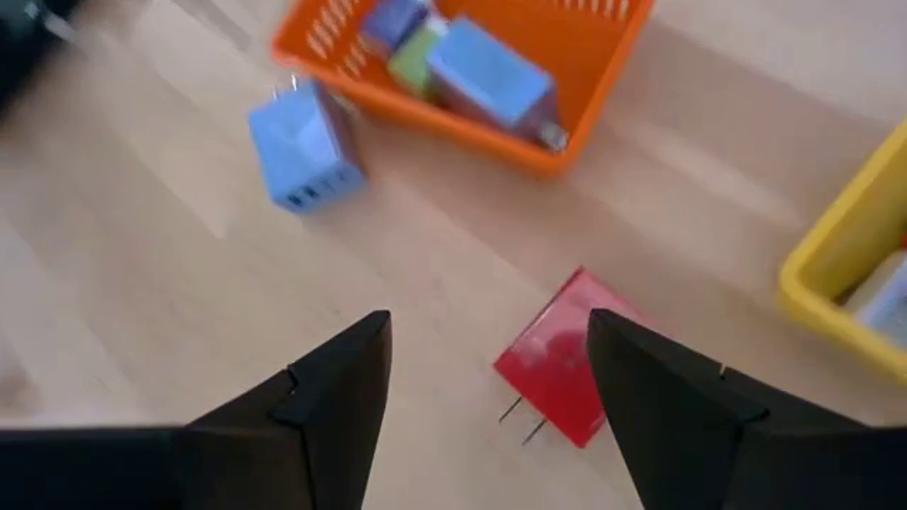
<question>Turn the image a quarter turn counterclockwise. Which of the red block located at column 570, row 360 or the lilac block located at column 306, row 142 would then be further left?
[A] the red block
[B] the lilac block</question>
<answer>[B] the lilac block</answer>
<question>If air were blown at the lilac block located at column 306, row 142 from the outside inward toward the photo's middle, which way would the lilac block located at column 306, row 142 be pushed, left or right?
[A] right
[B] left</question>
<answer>[A] right</answer>
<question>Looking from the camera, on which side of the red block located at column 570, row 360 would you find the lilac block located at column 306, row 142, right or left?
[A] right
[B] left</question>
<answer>[B] left</answer>
